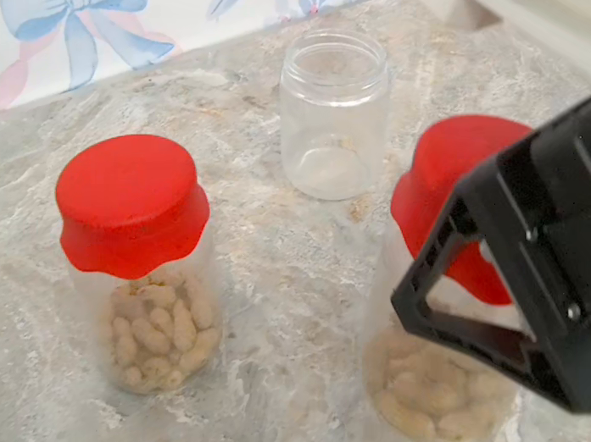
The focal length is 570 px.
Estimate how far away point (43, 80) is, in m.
0.575
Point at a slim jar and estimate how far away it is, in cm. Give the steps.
Location: (348, 118)
Endpoints: (280, 113), (386, 117)
Span in the image = sqrt((386 - 280)**2 + (117 - 113)**2) = 106 px
Actual span ~ 7.9 cm
Depth = focal length * actual span / span in the image = 570 * 7.9 / 106 = 42.5 cm
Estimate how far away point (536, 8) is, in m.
0.160
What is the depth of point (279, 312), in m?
0.368
